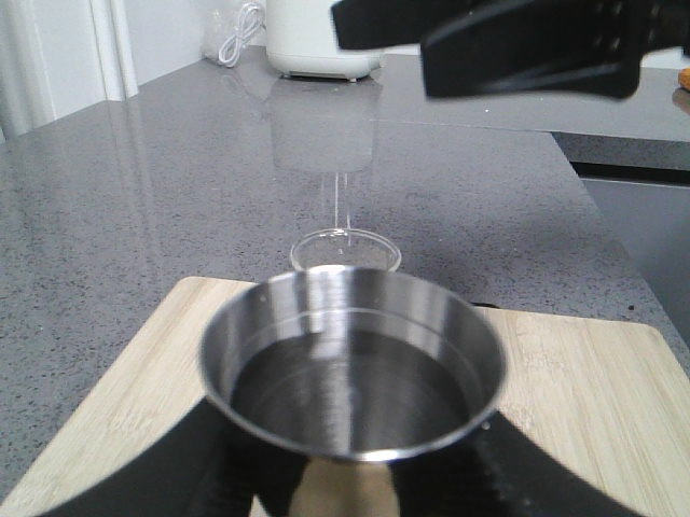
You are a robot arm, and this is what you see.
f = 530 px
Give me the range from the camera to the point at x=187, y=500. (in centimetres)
~6cm
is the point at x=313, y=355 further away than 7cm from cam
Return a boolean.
true
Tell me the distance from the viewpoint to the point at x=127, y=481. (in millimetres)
~64mm
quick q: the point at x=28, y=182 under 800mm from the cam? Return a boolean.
true
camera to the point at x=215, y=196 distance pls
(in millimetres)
~479mm
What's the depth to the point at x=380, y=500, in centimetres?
~7cm
